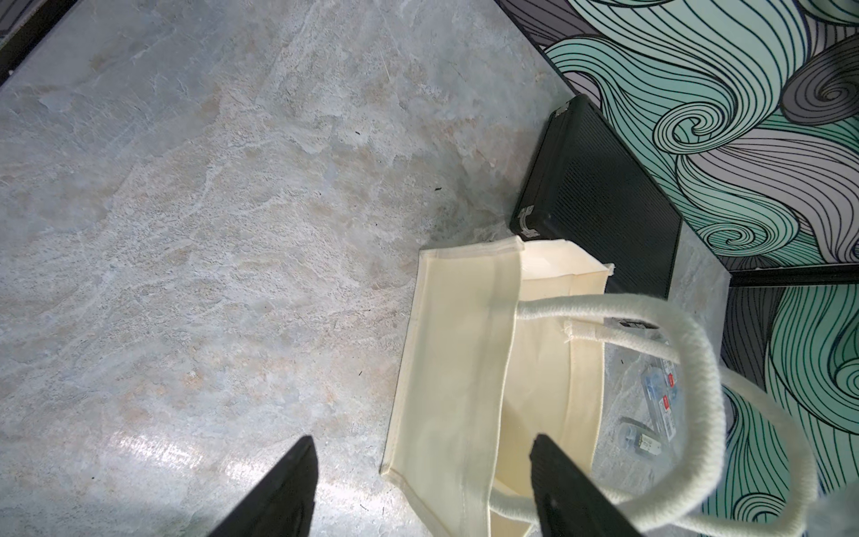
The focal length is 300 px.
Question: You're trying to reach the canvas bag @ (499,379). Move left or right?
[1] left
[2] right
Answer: [2]

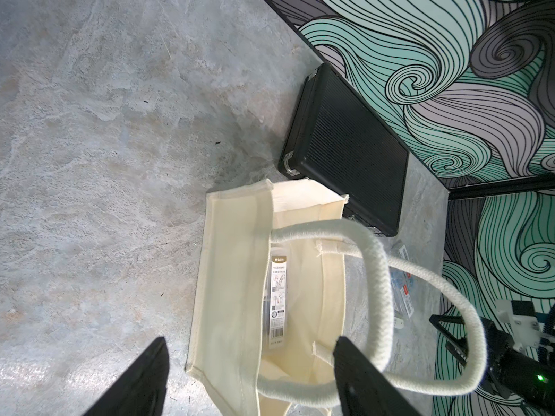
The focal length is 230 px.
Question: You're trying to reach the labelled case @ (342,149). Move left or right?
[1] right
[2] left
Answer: [1]

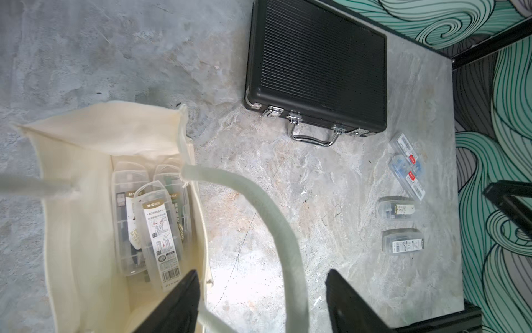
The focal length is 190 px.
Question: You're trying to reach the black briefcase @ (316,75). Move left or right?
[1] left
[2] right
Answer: [2]

